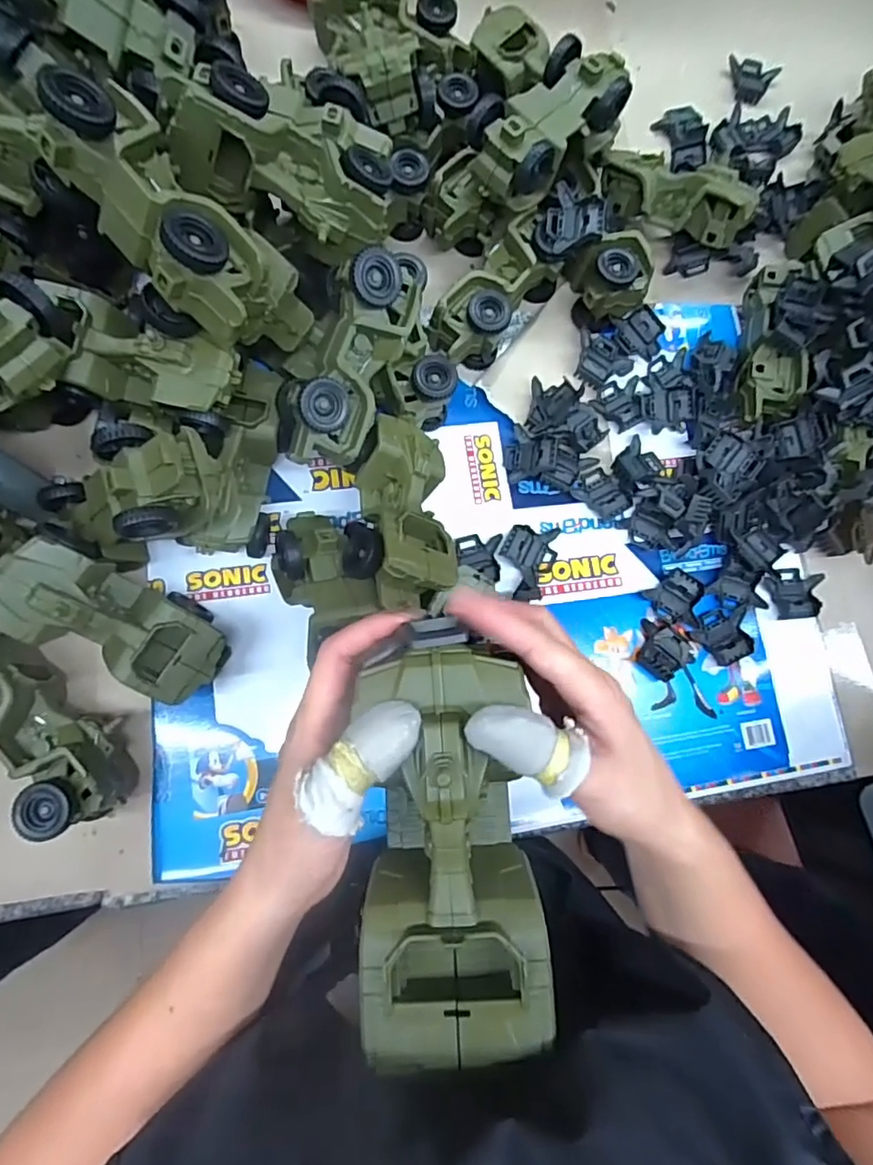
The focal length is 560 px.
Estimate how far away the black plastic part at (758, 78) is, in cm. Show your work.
Opposite edges: (728, 70), (781, 70)
Actual size ≈ 6.6 cm
Apparent size = 781 - 728 = 53 px
Depth = focal length * actual size / apparent size = 560 * 6.6 / 53 = 69.7 cm
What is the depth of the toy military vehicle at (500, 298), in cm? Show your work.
Opposite edges: (538, 215), (430, 333)
Actual size ≈ 16.8 cm
Apparent size = sqrt((538 - 430)^2 + (333 - 215)^2) = 160 px
Depth = focal length * actual size / apparent size = 560 * 16.8 / 160 = 58.8 cm
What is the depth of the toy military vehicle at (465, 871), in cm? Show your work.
Opposite edges: (438, 620), (457, 1068)
Actual size ≈ 20.0 cm
Apparent size = sqrt((457 - 438)^2 + (1068 - 620)^2) = 448 px
Depth = focal length * actual size / apparent size = 560 * 20.0 / 448 = 25.0 cm
